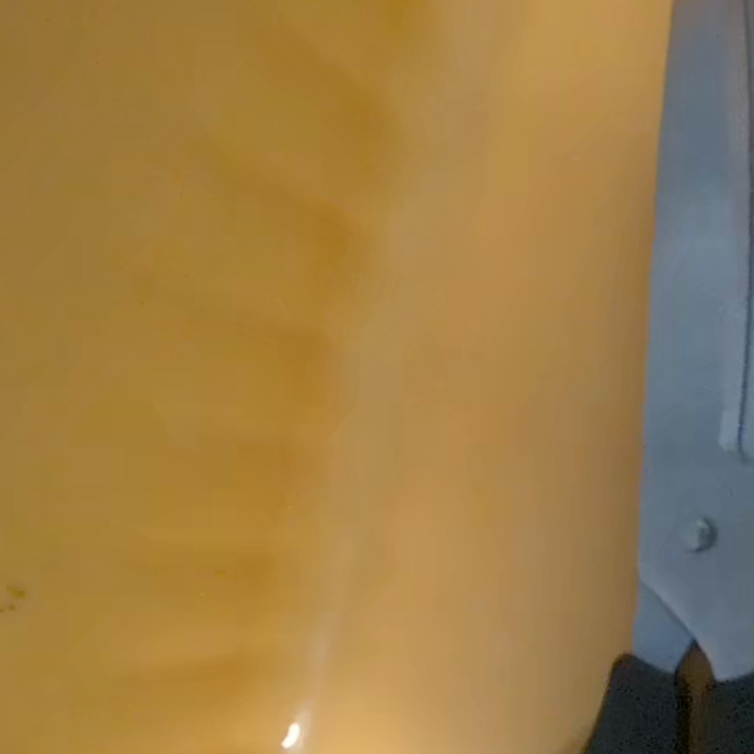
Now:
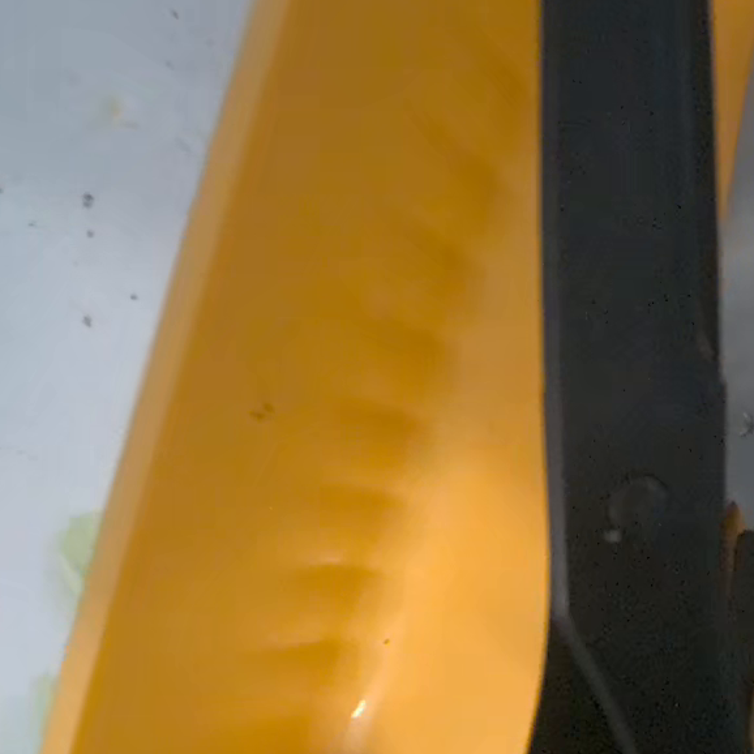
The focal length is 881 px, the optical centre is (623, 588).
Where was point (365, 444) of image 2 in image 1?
[198, 604]
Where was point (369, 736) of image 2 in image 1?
out of view
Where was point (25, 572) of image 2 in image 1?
out of view
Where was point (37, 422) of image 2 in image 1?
out of view
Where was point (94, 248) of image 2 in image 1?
out of view
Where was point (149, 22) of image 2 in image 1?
out of view
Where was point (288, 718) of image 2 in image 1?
out of view
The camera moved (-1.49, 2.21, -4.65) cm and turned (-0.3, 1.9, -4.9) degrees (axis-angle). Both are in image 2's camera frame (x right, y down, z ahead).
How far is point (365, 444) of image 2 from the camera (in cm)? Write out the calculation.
Match in image 1: (198, 604)
Lens distortion: small, but non-square pixels can throw off triangulation
Depth by eye: about 17.0 cm
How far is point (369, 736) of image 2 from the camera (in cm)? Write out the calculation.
Match in image 1: out of view, so can't triangulate
Depth by eye: about 19.5 cm
